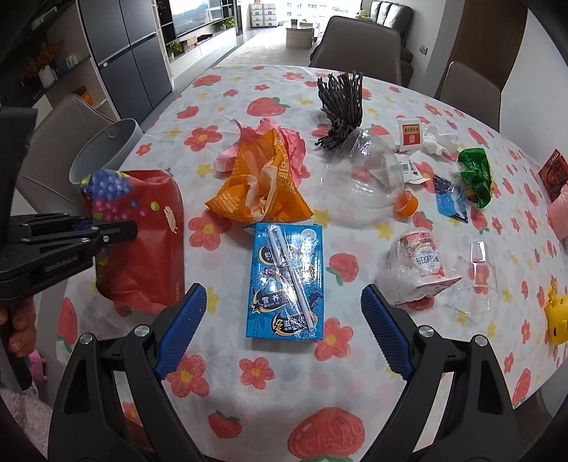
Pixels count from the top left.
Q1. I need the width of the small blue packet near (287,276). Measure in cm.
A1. That'd be about 6.2 centimeters.

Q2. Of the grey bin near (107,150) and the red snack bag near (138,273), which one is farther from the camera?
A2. The grey bin is the farther one.

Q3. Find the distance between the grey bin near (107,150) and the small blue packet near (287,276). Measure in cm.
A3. 63.5 centimeters

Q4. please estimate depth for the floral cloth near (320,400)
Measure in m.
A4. I'd say 0.161 meters.

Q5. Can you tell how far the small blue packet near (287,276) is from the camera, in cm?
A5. That's 18.2 centimeters.

